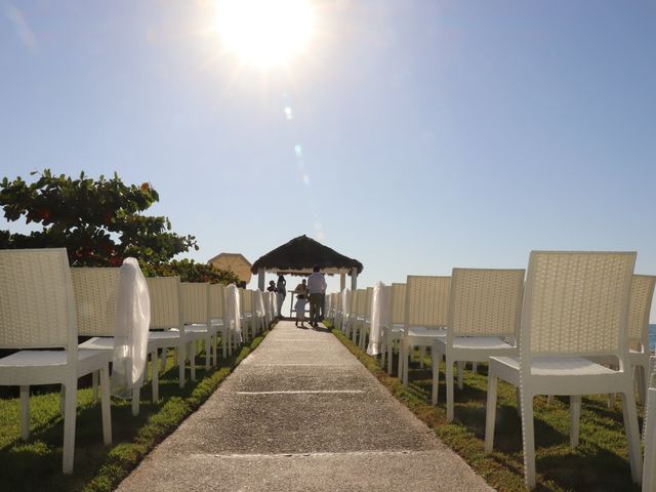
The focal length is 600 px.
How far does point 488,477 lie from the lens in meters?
2.96

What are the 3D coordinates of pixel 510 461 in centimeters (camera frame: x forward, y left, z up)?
(320, -98, -115)

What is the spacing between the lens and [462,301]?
4445 millimetres

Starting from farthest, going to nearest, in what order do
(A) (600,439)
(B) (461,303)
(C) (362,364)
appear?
1. (C) (362,364)
2. (B) (461,303)
3. (A) (600,439)

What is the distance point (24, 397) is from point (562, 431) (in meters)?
3.44

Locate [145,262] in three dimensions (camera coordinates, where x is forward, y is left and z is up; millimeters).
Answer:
(8109, 2476, -229)

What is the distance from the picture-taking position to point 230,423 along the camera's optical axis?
14.0 ft

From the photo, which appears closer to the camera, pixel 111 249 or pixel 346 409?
pixel 346 409

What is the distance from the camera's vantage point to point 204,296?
7.22 metres

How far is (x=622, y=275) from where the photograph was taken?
307cm

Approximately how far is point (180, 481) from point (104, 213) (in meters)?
5.60

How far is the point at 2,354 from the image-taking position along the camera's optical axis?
6629mm

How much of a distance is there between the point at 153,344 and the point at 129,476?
2006mm

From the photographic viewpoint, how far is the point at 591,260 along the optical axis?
3025 mm

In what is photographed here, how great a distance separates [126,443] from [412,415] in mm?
2065

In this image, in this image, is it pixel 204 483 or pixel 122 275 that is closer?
pixel 204 483

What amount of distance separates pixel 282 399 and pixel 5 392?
11.1ft

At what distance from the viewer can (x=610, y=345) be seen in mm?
3129

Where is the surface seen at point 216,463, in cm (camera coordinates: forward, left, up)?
(326, 60, -118)

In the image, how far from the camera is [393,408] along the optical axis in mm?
4785

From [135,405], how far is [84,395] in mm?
1258

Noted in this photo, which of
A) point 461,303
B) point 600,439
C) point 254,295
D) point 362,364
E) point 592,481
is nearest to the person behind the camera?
point 592,481

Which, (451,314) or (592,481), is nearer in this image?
(592,481)
